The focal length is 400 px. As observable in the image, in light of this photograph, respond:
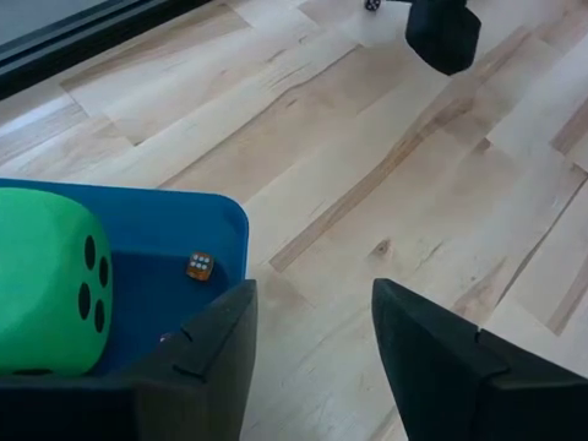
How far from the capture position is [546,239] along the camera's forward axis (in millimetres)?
312

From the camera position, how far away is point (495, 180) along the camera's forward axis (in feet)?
1.09

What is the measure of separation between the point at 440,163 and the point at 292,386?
21.2 centimetres

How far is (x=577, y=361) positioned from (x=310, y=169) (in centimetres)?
22.7

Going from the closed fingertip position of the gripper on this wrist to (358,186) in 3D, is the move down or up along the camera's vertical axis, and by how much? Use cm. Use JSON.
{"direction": "up", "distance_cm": 4.6}

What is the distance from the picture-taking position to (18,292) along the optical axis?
0.515 ft

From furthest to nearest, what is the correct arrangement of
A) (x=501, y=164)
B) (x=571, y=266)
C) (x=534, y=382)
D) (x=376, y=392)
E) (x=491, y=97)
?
(x=491, y=97), (x=501, y=164), (x=571, y=266), (x=376, y=392), (x=534, y=382)

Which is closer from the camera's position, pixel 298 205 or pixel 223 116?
pixel 298 205

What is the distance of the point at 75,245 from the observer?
0.18 m

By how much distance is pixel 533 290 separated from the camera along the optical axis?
0.951 feet

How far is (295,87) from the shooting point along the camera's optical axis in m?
0.34

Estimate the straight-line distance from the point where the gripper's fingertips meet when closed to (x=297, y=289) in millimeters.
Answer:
155

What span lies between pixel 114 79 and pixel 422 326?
324mm

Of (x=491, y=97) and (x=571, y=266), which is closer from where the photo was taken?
(x=571, y=266)

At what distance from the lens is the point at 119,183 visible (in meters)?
0.28

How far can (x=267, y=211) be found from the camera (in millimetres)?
285

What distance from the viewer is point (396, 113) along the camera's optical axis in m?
0.35

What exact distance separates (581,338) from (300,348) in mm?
198

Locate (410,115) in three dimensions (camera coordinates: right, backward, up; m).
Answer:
(0.102, -0.350, 0.092)

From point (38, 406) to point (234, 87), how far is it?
32.6cm

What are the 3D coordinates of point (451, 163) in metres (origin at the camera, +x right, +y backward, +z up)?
(0.130, -0.332, 0.047)

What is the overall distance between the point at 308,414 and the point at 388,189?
0.17 meters

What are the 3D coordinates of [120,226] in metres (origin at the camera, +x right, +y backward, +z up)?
(-0.102, -0.229, -0.003)

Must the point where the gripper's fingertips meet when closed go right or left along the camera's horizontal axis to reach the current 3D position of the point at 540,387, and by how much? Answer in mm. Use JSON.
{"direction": "right", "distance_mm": 23}

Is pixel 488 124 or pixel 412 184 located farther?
pixel 488 124

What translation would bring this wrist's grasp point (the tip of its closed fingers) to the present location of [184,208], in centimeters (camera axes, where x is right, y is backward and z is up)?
(-6.7, -10.5, 2.6)

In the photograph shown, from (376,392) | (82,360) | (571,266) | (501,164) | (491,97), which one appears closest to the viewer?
(82,360)
